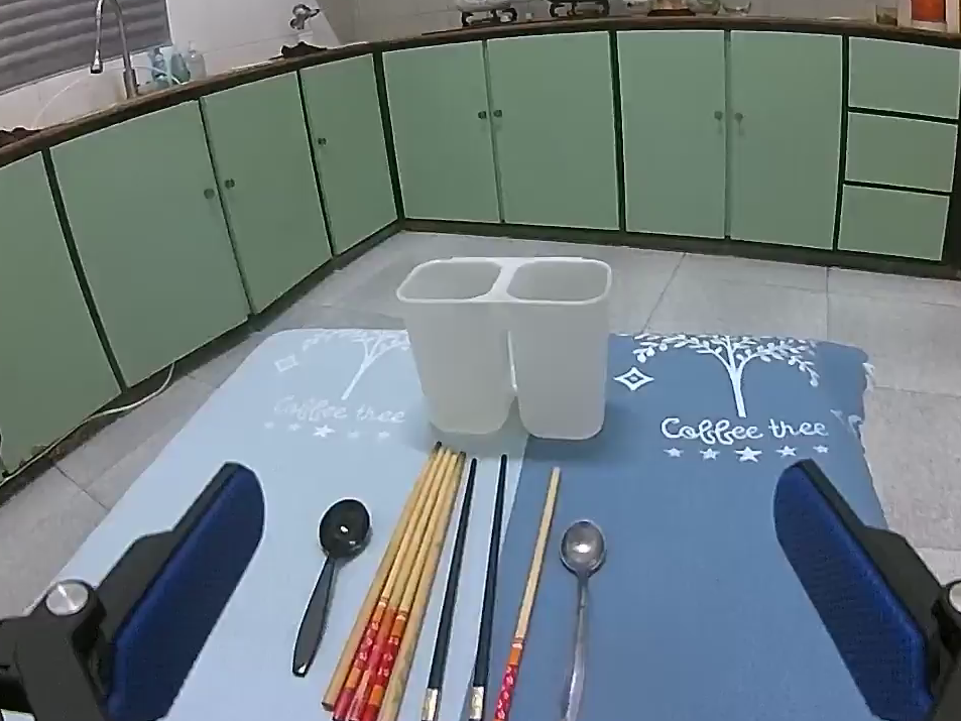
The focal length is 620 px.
Determine whether the white two-compartment holder is wider than 6 cm. Write 1 for yes and 0 for no.
1
The metal spoon @ [582, 551] or the white two-compartment holder: which one is farther away from the camera? Answer in a sentence.
It's the white two-compartment holder.
How far into the scene is the black spoon @ [347, 527], counting from the camera, in centimeters? No need to be exact. Tell me briefly.
38 cm, roughly.
Between the black spoon @ [347, 527] and the white two-compartment holder @ [493, 327], what's the distance, in centimeters? No need to be exact. Tell me briefly.
Roughly 17 cm.
